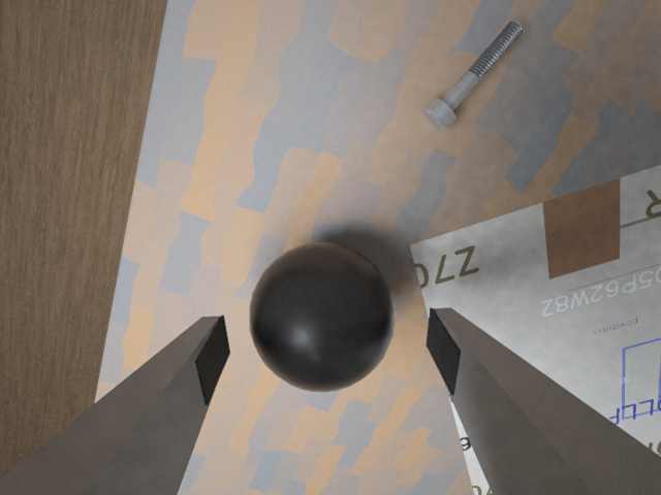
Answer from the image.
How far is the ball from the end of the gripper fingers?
2.5 centimeters
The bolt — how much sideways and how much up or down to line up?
right by 4.2 centimeters, then up by 7.7 centimeters
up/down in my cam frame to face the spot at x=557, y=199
up
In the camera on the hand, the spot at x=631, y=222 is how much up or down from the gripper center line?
up by 3.1 centimeters
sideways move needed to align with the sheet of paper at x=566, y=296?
right by 11.8 centimeters
